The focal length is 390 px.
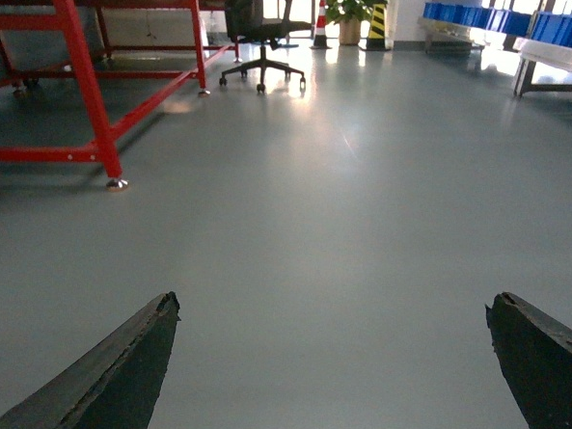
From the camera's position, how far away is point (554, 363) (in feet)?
0.246

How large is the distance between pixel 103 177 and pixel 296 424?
1.275 meters

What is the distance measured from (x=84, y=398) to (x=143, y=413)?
2.2cm

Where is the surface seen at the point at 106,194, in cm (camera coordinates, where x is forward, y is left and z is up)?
(144.2, 66.3, 7.5)

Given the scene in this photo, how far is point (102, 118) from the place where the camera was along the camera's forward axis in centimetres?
134.0

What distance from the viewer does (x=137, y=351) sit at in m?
0.081

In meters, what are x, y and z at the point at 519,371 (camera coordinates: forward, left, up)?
(0.086, -0.053, -0.036)

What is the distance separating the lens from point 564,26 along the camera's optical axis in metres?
2.088

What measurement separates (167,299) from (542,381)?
0.282 ft

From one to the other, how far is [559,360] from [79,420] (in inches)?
3.49

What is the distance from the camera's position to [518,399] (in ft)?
0.290

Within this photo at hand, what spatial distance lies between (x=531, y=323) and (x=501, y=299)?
0.012 meters

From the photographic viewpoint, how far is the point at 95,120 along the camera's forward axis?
1.335m

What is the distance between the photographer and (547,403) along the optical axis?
0.256 feet

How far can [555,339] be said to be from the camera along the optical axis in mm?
76

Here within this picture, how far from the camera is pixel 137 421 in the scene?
0.083m

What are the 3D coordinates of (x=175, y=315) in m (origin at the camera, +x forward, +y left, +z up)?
(0.104, 0.030, -0.027)

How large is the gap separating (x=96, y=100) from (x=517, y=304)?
145.4 cm
